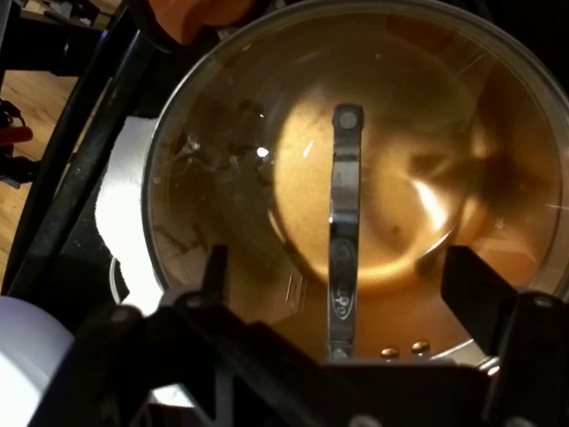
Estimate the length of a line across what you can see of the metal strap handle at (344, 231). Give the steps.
Actual size ≈ 1.1 cm
Opposite edges: (329, 231), (358, 232)
Size in the image = √((358 − 329)² + (232 − 231)²) = 29 px
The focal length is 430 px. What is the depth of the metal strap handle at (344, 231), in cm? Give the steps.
Depth = focal length × actual size ÷ size in the image = 430 × 1.1 ÷ 29 = 16.3 cm
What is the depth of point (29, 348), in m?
0.338
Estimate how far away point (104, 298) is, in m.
0.439
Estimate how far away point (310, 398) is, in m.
0.075
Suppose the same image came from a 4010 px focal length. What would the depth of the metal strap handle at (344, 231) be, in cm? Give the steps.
Depth = focal length × actual size ÷ size in the image = 4010 × 1.1 ÷ 29 = 152.1 cm
